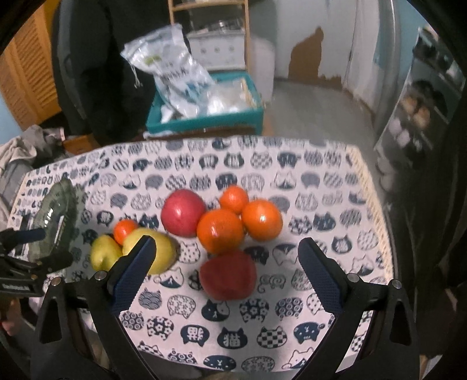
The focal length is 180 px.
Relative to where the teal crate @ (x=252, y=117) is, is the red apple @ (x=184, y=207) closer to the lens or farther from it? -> closer
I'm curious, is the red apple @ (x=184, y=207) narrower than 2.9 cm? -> no
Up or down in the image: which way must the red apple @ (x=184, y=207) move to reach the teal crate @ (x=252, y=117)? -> up
